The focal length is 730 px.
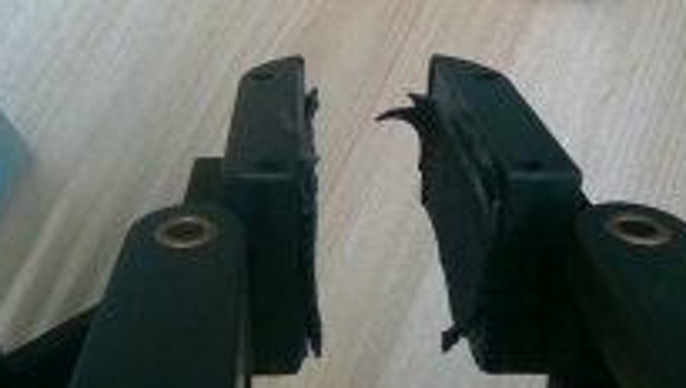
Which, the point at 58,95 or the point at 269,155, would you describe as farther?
the point at 58,95

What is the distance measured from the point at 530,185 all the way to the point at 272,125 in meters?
0.033

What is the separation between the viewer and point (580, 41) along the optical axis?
18.9 centimetres

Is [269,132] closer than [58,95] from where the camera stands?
Yes

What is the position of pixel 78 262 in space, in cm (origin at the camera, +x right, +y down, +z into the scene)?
(-5.9, 1.5, 16.2)

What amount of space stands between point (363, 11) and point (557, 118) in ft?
0.184

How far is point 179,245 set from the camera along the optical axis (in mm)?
75

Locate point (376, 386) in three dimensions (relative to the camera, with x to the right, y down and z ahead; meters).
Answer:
(0.007, 0.042, 0.166)

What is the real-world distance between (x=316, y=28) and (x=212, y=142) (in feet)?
0.128

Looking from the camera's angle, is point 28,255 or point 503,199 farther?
point 28,255

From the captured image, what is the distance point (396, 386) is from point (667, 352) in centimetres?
11.1

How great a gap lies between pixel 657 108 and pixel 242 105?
0.132 meters

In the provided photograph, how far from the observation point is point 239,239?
0.249 ft

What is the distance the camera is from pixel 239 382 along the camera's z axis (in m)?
0.060

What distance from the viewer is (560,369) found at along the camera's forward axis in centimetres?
8.5

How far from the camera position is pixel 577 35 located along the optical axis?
19.0cm

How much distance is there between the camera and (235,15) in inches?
6.99

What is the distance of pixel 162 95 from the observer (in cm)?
17.1

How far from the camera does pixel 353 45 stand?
181 millimetres

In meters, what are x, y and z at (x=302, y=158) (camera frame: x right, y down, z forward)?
(-0.005, -0.004, 0.087)
